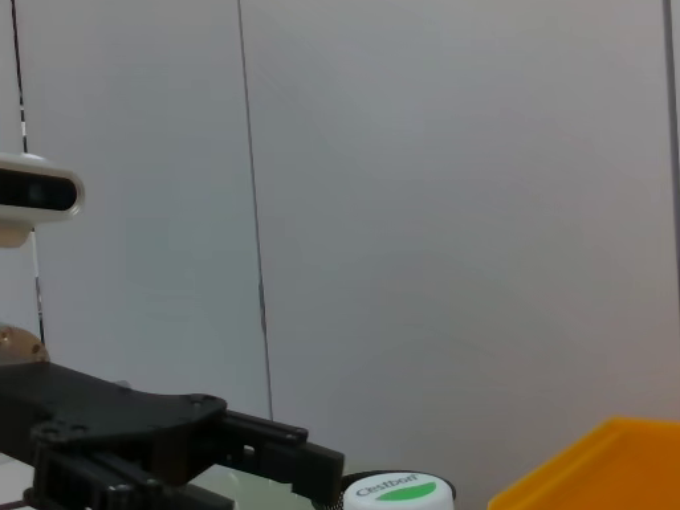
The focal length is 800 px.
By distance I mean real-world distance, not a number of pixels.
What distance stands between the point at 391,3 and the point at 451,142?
0.13 metres

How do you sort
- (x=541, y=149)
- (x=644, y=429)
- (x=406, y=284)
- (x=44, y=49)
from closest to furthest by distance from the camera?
(x=644, y=429) < (x=541, y=149) < (x=406, y=284) < (x=44, y=49)

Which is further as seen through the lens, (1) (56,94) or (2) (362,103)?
(1) (56,94)

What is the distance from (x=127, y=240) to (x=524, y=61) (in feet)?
1.66

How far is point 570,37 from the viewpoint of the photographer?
22.78 inches

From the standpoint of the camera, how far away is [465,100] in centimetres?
63.3

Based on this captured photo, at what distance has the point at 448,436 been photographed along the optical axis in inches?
26.39

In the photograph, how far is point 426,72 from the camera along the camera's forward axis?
2.143 feet

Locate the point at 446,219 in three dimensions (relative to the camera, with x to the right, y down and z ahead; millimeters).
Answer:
(87, -29, 653)

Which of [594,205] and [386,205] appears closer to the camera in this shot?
[594,205]

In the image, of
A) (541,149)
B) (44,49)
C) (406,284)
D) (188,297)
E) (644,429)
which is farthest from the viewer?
(44,49)

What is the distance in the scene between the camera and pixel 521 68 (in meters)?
0.60

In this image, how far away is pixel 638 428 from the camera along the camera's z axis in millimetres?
513

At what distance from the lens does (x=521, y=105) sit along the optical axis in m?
0.60

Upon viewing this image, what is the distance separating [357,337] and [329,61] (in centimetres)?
24.7

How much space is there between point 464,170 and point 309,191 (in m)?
0.16

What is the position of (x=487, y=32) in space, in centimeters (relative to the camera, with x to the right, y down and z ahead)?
(11.3, -17.1, 61.8)

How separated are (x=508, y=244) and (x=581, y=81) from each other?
131mm

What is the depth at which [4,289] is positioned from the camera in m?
1.01

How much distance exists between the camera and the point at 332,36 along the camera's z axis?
70.9cm

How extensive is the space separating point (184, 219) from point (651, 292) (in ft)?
1.59

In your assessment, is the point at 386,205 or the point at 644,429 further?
the point at 386,205

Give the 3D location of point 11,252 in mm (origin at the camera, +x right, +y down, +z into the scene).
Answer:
(-409, -3, 1011)
